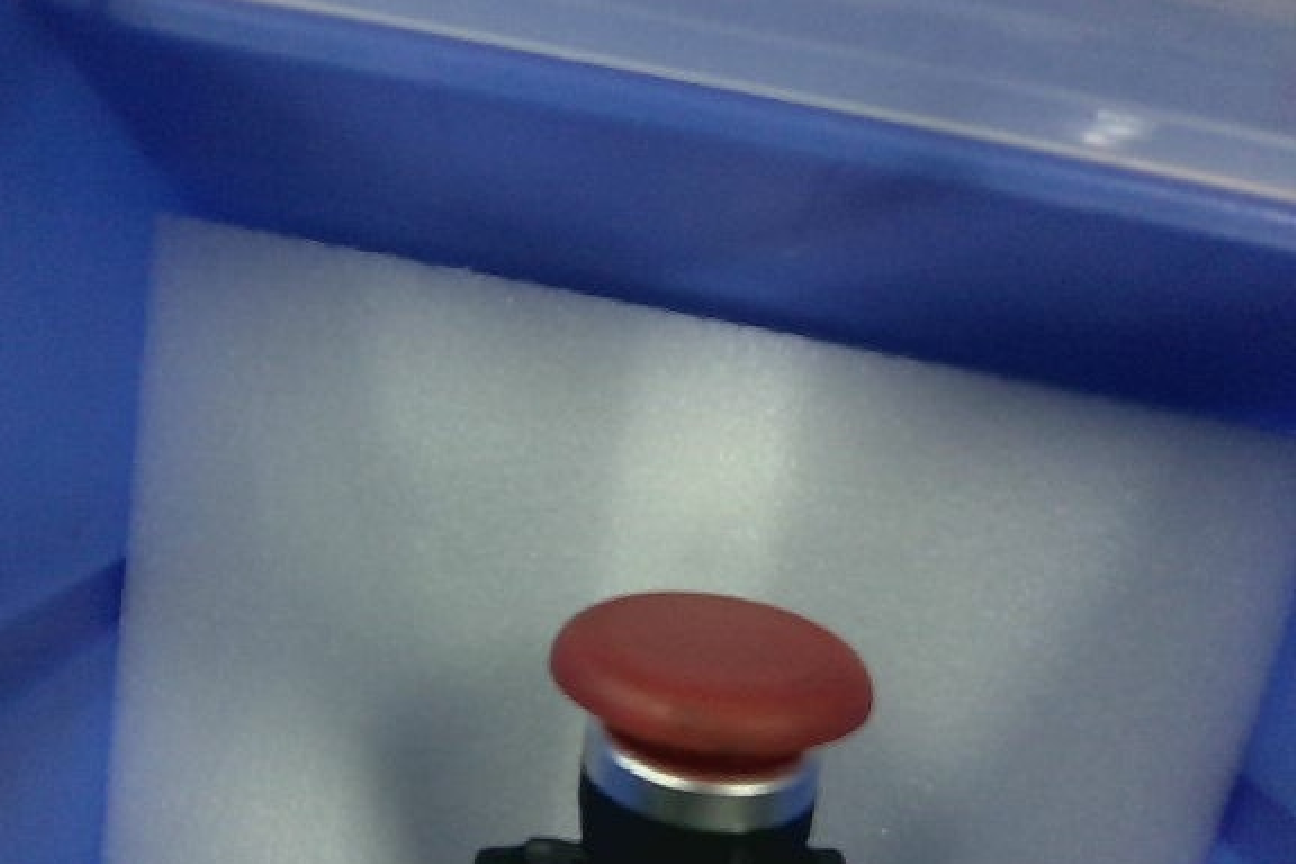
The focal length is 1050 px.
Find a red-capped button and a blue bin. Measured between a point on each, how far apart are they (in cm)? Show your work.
Red-capped button: at (703, 682), depth ≈ 13.0 cm
Blue bin: at (28, 131), depth ≈ 11.4 cm
Gap in the image plane ≈ 9.8 cm
Depth gap = 13.0 − 11.4 = 1.6 cm
Straight-line distance = √(gap in the image plane² + depth gap²) = √(9.8² + 1.6²) = 9.9 cm
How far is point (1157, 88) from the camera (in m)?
0.115
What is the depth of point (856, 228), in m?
0.125
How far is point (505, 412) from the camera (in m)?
0.157
